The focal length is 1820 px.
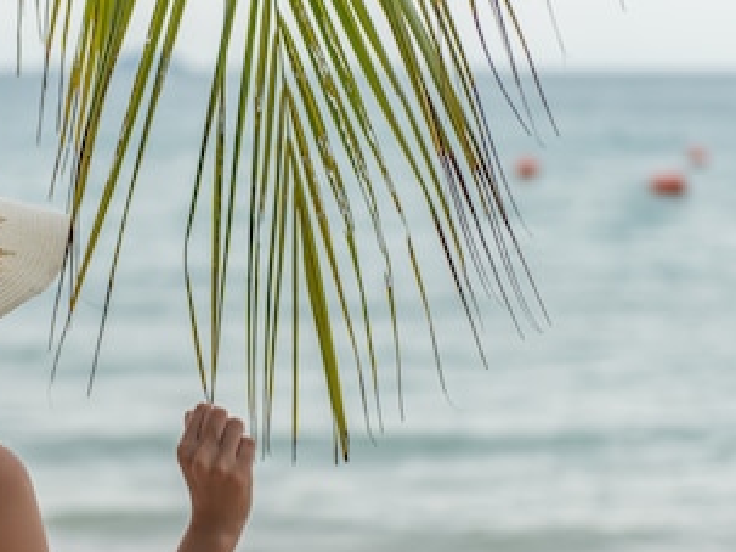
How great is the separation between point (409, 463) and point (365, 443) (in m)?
0.85

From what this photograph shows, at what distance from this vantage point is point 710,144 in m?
51.4

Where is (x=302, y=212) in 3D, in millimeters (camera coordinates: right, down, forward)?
(-41, -40, 1143)

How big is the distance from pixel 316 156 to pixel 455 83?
127mm

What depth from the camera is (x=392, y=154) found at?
51354mm

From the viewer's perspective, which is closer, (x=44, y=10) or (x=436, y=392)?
(x=44, y=10)

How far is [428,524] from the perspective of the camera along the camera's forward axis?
9710 mm

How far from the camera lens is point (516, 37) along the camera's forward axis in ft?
3.65

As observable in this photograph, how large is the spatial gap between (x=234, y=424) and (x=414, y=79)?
21.2 inches

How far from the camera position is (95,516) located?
382 inches

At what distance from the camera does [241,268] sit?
2369 cm

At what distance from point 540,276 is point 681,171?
61.2 feet

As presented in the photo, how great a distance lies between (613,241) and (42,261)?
25.9m

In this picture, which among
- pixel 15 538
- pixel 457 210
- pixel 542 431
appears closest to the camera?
pixel 457 210

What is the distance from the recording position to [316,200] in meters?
1.13

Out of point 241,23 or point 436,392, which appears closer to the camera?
point 241,23

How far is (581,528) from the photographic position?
9.58m

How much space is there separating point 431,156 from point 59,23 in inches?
9.5

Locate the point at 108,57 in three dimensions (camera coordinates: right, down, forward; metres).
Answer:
(-0.15, -0.13, 1.06)

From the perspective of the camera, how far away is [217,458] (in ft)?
4.92

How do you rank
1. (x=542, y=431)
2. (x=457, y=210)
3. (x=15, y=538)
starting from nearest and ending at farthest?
(x=457, y=210), (x=15, y=538), (x=542, y=431)

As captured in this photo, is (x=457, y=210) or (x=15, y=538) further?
(x=15, y=538)

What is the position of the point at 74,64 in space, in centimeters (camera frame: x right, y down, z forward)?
(-17, -12, 106)
